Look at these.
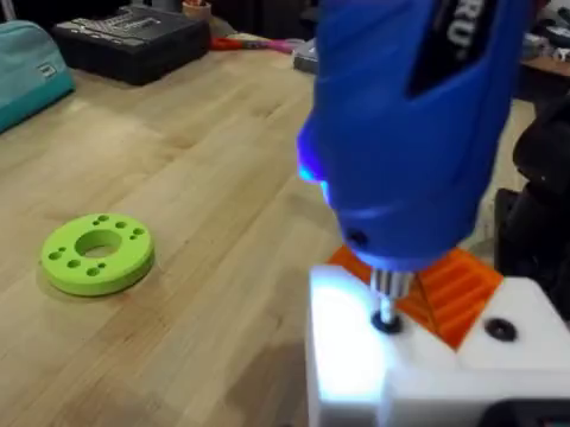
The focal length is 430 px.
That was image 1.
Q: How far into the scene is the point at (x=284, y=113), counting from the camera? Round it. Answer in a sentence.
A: The point at (x=284, y=113) has a depth from the camera of 67 cm.
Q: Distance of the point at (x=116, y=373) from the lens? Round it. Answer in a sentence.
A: In this image, the depth of the point at (x=116, y=373) is roughly 30 cm.
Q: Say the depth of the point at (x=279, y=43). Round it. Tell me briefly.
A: The point at (x=279, y=43) sits 93 cm from the camera.
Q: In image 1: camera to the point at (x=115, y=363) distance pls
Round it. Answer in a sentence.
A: In camera coordinates, the point at (x=115, y=363) has a depth of 31 cm.
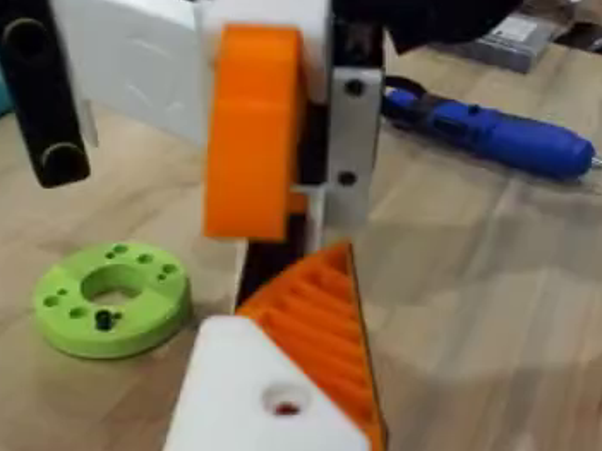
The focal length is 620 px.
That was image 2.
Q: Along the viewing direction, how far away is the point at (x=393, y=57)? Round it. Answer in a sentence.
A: From the viewpoint of this photo, the point at (x=393, y=57) is 78 cm away.
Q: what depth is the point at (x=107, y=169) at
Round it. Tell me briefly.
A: The point at (x=107, y=169) sits 54 cm from the camera.
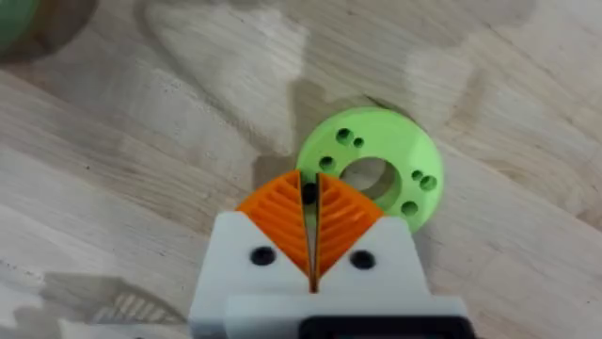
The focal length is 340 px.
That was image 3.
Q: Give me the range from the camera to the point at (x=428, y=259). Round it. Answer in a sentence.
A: Relative to the camera, the point at (x=428, y=259) sits at a depth of 24 cm.
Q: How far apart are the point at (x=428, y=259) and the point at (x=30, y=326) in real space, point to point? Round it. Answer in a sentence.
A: The Euclidean distance from the point at (x=428, y=259) to the point at (x=30, y=326) measures 31 cm.
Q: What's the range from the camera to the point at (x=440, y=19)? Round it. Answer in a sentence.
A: The range from the camera to the point at (x=440, y=19) is 19 cm.
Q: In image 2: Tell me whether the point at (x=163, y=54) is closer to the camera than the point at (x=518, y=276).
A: Yes
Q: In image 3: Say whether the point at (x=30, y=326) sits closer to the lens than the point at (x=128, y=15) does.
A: No
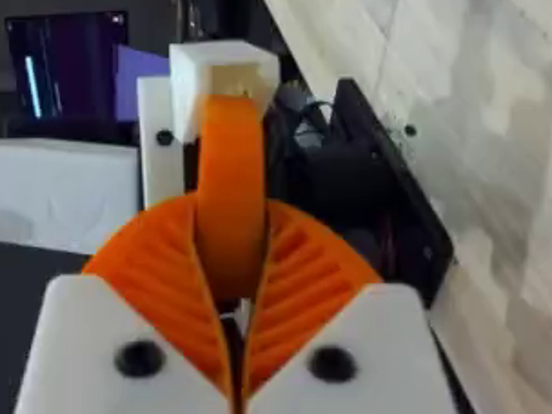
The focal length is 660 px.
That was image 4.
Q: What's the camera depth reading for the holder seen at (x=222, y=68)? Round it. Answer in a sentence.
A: From the lens, the holder seen at (x=222, y=68) is about 26 cm away.
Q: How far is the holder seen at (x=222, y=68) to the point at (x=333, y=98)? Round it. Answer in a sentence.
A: The straight-line distance between the holder seen at (x=222, y=68) and the point at (x=333, y=98) is 37 cm.
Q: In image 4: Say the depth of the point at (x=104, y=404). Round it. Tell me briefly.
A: The point at (x=104, y=404) is at a depth of 12 cm.
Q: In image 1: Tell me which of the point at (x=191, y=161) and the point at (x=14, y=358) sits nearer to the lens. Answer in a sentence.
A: Looking at the point at (x=191, y=161) and the point at (x=14, y=358), what sits nearer the lens is the point at (x=14, y=358).
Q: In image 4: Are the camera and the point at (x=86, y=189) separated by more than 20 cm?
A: Yes
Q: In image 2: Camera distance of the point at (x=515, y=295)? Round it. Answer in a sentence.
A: The picture puts the point at (x=515, y=295) at a depth of 43 cm.
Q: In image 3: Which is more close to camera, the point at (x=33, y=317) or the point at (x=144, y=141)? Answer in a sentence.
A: In the depth comparison of the point at (x=33, y=317) and the point at (x=144, y=141), the closer one is the point at (x=144, y=141).
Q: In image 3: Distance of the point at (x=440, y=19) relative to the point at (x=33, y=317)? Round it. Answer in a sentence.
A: Taking depth into account, the point at (x=33, y=317) and the point at (x=440, y=19) are 35 cm apart.
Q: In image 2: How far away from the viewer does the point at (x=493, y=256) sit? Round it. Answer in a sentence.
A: The picture puts the point at (x=493, y=256) at a depth of 46 cm.
